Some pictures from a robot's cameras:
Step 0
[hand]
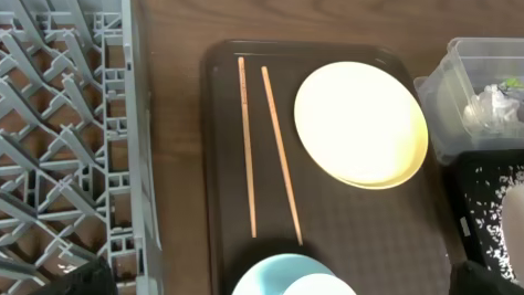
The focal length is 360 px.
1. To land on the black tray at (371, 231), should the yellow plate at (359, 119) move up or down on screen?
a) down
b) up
a
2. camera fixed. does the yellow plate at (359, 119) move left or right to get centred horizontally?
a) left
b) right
a
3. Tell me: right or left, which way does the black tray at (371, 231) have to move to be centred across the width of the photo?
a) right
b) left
b
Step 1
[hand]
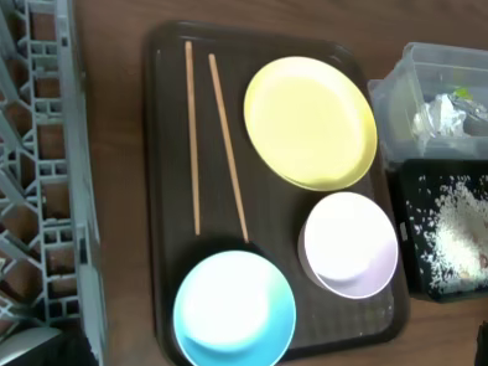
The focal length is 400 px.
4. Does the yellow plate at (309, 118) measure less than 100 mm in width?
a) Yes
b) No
b
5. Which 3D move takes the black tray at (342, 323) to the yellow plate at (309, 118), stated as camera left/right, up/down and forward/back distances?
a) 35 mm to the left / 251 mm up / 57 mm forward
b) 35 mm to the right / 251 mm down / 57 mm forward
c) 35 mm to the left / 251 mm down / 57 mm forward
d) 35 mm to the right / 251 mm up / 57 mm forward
a
